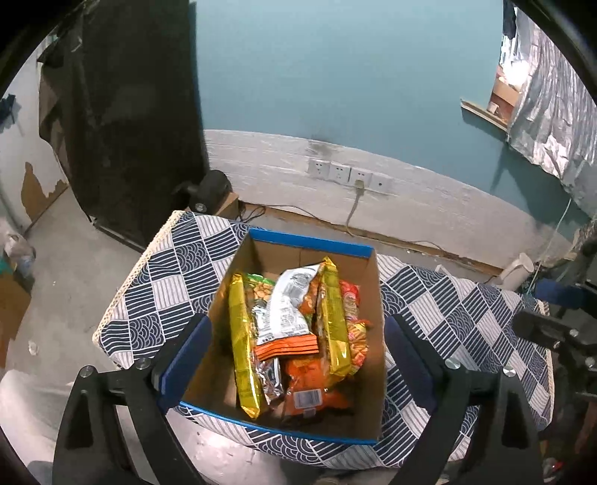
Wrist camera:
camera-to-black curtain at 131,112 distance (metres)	0.495
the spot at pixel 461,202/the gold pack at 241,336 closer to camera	gold pack at 241,336
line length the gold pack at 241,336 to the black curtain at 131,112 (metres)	0.768
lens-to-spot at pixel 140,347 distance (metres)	0.326
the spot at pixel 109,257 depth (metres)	0.910
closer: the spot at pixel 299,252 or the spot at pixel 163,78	spot at pixel 299,252
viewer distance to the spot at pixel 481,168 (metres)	0.638
